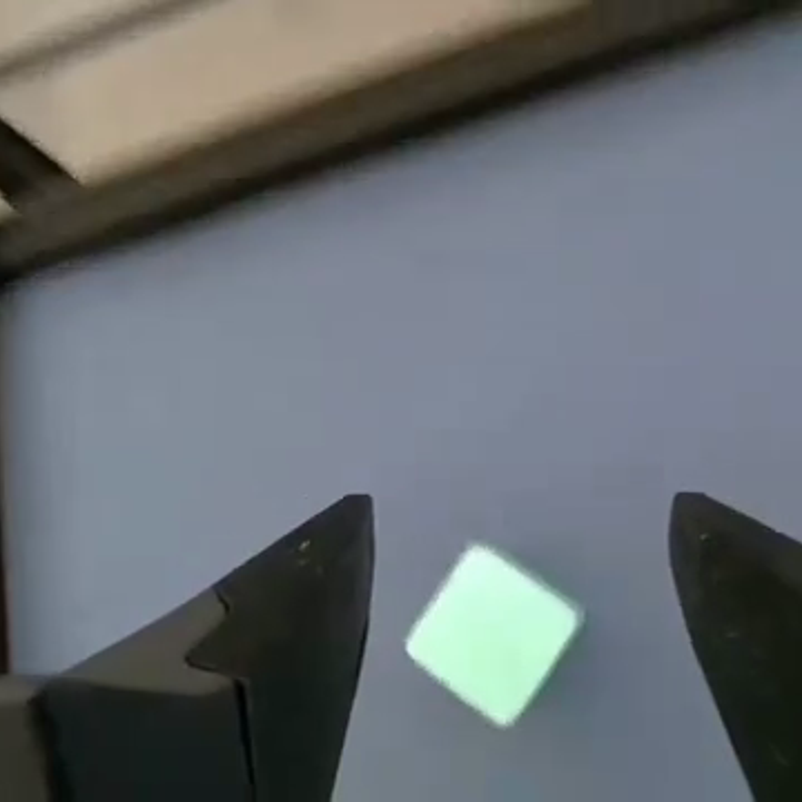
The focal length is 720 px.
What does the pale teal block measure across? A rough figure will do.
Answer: About 0.03 meters, judging by the image.
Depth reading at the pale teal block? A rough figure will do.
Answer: Estimated at 0.16 meters.
